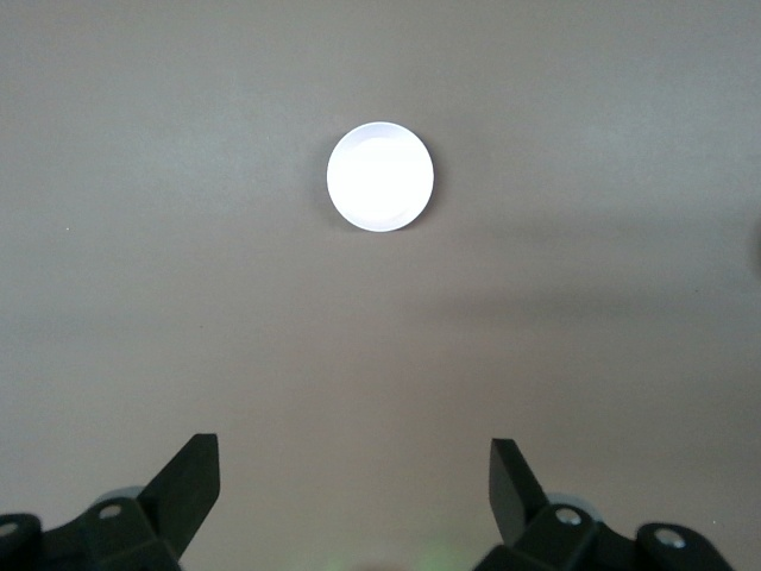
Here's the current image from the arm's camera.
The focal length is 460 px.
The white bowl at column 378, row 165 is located 0.42 m from the end effector's fingertips.
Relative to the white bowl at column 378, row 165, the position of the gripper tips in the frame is lower.
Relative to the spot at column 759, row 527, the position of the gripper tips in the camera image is higher.
